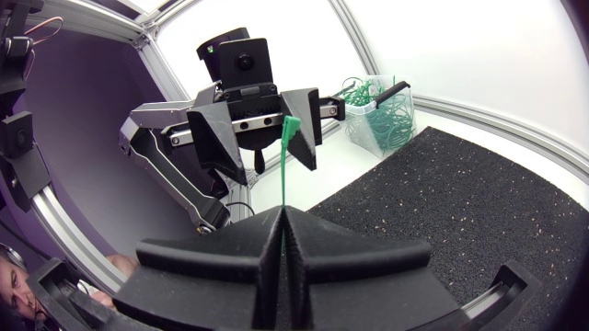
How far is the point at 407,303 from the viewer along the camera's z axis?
3.1cm

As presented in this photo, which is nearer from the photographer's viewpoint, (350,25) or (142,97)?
(350,25)

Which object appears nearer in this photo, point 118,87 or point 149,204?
point 149,204

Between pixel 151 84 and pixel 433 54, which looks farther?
pixel 151 84

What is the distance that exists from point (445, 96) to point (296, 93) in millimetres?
624

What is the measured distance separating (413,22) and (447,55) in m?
0.14

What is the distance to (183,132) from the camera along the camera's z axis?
161mm

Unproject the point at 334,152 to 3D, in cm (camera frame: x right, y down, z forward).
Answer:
(16.7, -1.0, 70.6)

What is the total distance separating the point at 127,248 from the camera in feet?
3.57

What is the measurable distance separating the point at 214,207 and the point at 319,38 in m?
0.71

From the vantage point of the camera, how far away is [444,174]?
1.143 feet

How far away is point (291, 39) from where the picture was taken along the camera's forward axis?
715mm

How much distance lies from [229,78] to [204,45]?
0.265 feet

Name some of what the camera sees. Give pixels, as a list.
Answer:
- green cable tie (290,127)

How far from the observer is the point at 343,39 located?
748 millimetres

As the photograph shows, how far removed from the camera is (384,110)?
18.10 inches

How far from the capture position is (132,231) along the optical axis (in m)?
1.25

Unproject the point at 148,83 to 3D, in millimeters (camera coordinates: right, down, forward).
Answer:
(-1882, -988, 2301)
